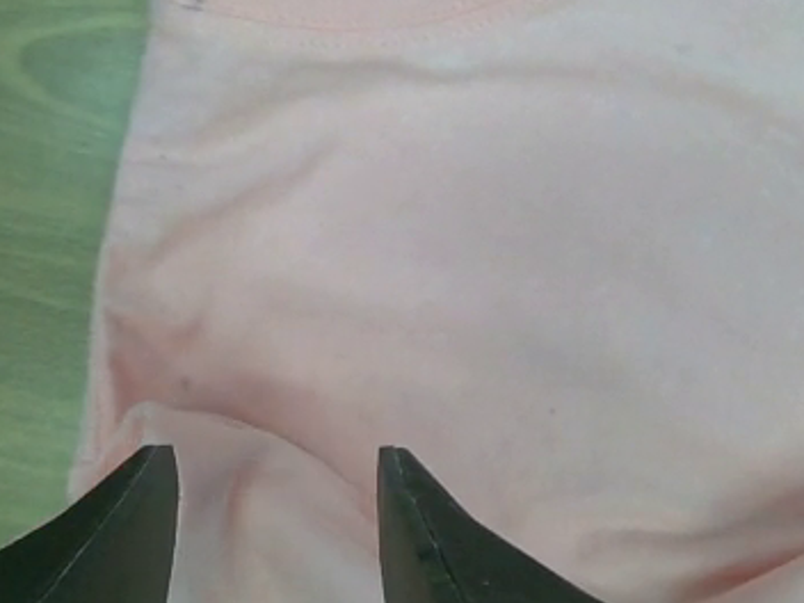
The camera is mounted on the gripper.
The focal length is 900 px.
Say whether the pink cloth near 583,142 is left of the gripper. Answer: no
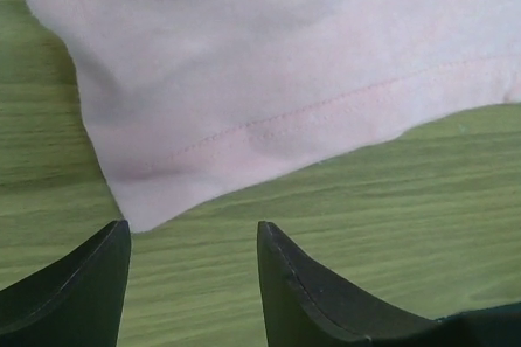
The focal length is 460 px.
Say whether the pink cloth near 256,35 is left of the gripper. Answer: no
